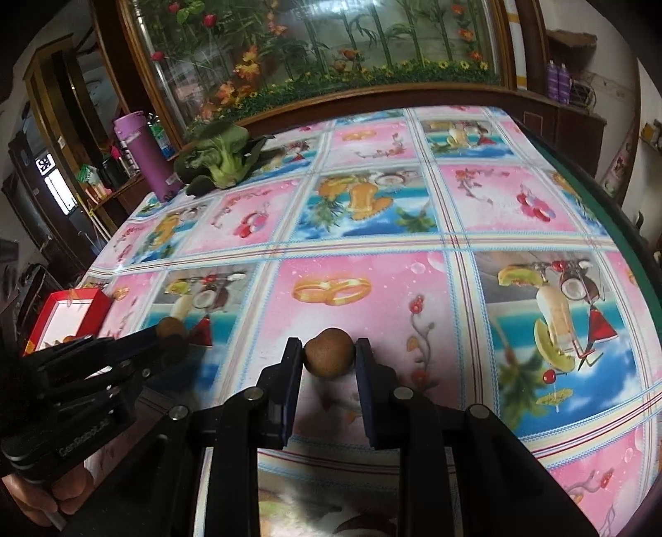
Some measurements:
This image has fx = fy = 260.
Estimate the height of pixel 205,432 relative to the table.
6.1 cm
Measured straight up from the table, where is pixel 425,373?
0.0 cm
